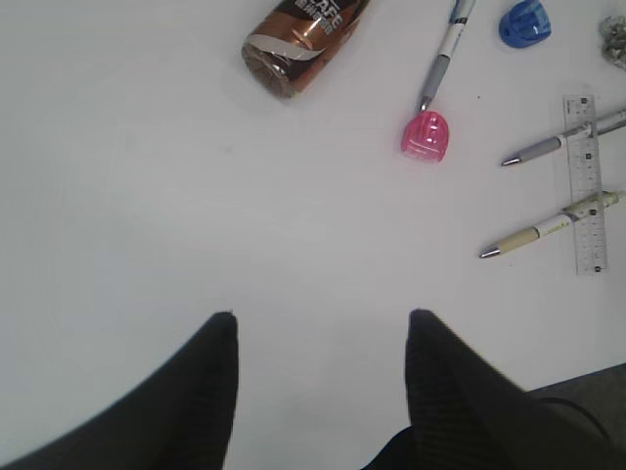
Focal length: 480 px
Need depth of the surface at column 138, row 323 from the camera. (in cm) 39.0 cm
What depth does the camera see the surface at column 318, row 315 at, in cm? 40.6 cm
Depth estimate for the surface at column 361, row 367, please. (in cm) 40.8 cm
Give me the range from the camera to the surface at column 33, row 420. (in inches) 14.9 in
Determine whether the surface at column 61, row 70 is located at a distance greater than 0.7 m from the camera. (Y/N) N
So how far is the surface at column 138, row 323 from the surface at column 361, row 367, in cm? 18.7 cm
